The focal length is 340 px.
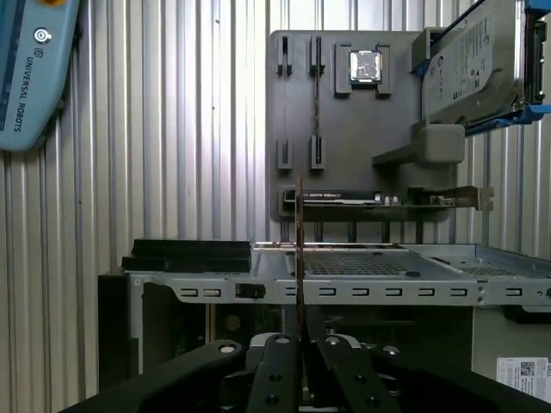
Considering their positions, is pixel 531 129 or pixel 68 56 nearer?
pixel 68 56

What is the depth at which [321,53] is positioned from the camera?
364 millimetres

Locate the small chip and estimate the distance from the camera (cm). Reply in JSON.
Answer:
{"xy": [366, 65], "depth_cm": 36.8}

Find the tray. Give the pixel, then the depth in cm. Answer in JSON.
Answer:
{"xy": [344, 155], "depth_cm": 38.3}

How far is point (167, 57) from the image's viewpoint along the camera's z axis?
0.384 metres

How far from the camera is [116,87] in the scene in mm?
384

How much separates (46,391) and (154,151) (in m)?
0.313

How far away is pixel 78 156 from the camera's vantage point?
1.280ft

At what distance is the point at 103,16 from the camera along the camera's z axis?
380mm

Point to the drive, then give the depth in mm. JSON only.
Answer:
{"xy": [469, 64], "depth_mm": 293}

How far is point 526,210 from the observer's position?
397 millimetres

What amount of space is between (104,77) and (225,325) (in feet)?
1.022

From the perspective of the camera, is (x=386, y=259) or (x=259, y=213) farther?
(x=259, y=213)

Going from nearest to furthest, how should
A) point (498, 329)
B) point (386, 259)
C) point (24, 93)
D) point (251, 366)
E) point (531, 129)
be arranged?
point (251, 366) < point (498, 329) < point (386, 259) < point (24, 93) < point (531, 129)

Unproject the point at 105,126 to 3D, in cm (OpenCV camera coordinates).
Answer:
(-19.5, -9.6, 38.5)

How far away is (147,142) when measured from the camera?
0.387 m

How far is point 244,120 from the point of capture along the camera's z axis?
1.273 feet

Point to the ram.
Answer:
(299, 224)

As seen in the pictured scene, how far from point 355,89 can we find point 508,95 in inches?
6.43

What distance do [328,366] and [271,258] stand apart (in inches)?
7.95

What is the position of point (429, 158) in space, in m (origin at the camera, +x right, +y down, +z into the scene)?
(0.113, -0.038, 0.251)
